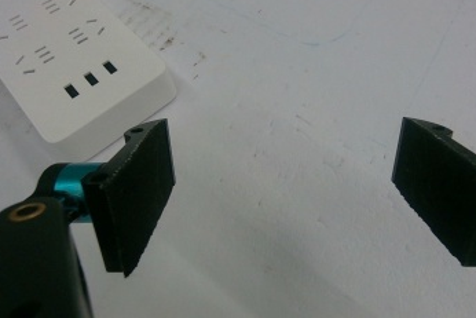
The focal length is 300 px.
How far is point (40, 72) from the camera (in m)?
0.196
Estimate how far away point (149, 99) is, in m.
0.201
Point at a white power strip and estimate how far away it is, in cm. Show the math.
Position in the image: (83, 73)
Opposite edges: (9, 88), (111, 14)
Apparent span = √((111 - 9)² + (88 - 14)²) = 126 px
True span ≈ 8.4 cm
Depth = focal length · true span / apparent span = 300 · 8.4 / 126 = 20.0 cm
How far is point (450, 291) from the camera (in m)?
0.163
